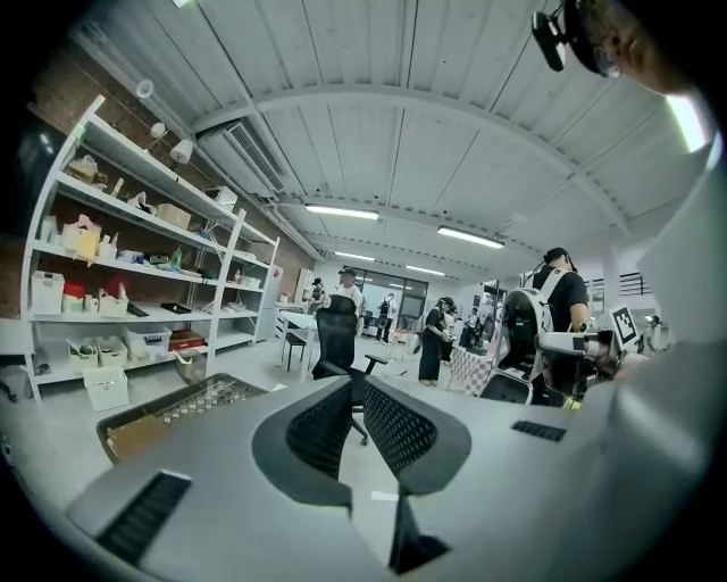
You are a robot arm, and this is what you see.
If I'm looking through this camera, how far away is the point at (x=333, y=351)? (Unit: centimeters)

144.3

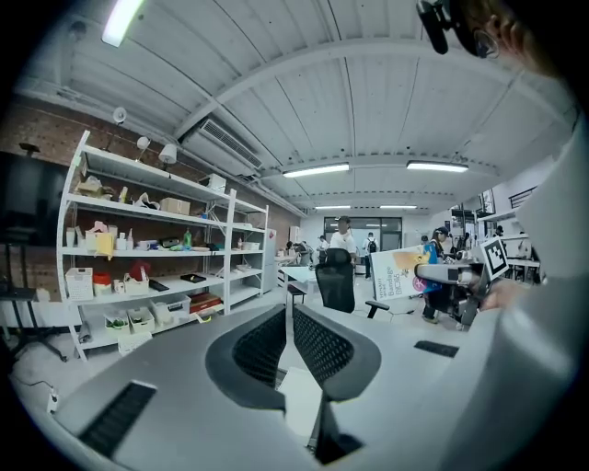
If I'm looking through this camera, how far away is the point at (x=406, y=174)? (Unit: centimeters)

248.1

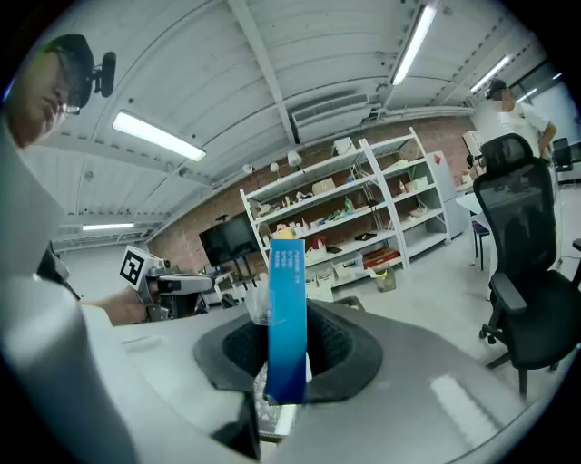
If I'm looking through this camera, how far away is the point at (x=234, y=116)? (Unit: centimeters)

145.4

